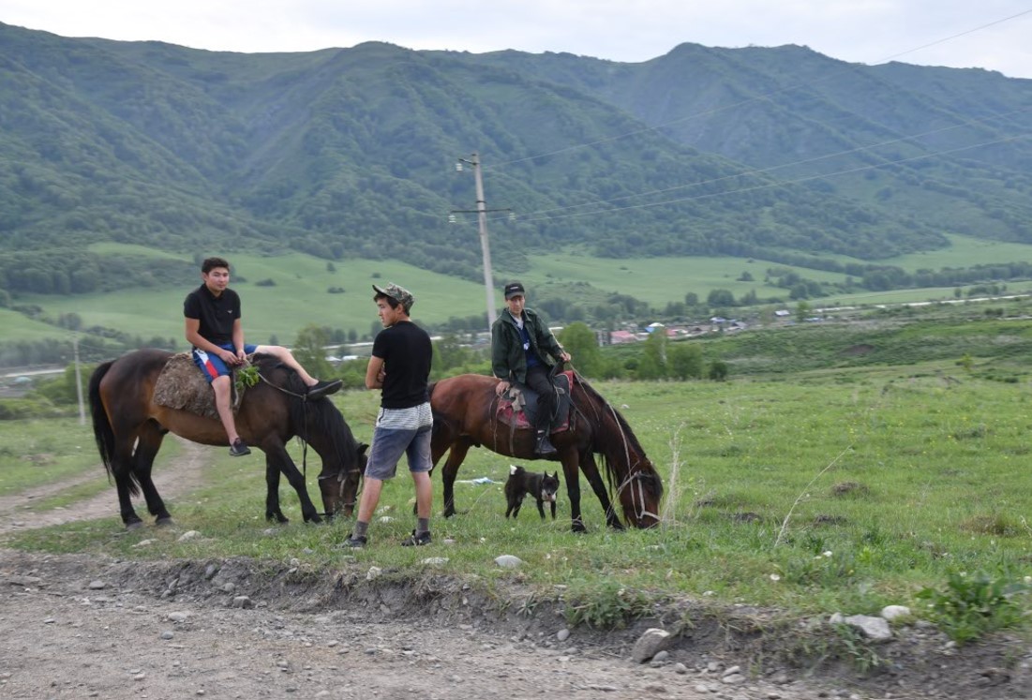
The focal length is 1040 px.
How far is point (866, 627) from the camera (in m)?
6.36
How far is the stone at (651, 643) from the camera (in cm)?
682.0
